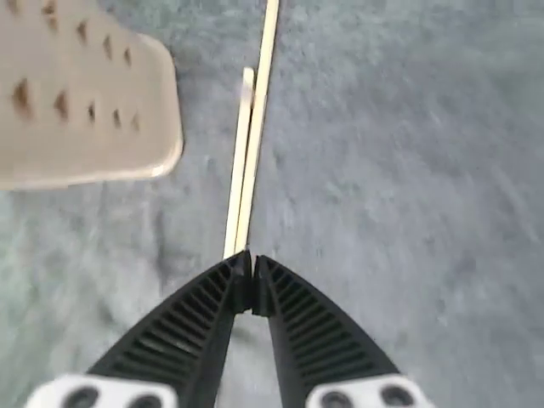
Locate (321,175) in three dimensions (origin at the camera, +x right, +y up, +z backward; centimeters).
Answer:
(2.3, 1.6, -21.0)

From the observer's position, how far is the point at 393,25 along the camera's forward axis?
0.198 meters

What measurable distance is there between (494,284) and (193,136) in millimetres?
182

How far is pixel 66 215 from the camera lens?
228 mm

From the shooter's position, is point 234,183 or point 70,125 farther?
point 234,183

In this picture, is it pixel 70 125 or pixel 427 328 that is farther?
pixel 427 328

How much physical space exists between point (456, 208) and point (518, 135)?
47mm

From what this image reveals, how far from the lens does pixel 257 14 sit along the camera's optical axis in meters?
0.205

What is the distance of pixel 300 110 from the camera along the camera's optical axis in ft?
0.680

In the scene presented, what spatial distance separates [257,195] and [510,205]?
0.134 meters

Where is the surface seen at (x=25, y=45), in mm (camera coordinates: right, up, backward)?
(-71, 44, -106)

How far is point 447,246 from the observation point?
0.207 m

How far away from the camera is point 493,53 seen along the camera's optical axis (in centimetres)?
19.4

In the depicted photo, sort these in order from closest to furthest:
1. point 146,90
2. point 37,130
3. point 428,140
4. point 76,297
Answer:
1. point 37,130
2. point 146,90
3. point 428,140
4. point 76,297

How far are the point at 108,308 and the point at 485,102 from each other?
0.787 feet

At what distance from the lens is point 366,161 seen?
0.206 metres

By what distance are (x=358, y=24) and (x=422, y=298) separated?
0.494 feet

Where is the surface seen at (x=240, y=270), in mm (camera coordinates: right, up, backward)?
(-12, -21, -119)

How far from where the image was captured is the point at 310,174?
210 millimetres

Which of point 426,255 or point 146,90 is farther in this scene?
point 426,255

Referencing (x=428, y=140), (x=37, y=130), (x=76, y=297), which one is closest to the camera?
(x=37, y=130)

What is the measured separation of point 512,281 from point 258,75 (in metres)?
0.174

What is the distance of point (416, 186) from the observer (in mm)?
205
